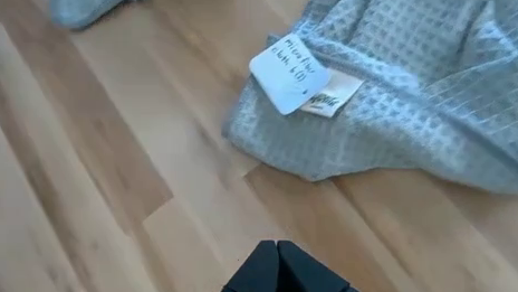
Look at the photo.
Prompt: How wide should I open the fingers to get around the white tag at (289, 72)? (Unit: centimetres) No need to be exact. Reply in plain English.
Response: Best guess: 4 cm.

Prompt: Please tell me the depth of the light grey waffle-weave microfiber towel at (470, 109) as seen from the camera. (Unit: centimetres) No need to be exact. Reply in plain English.
Response: The camera is 19 cm from the light grey waffle-weave microfiber towel at (470, 109).

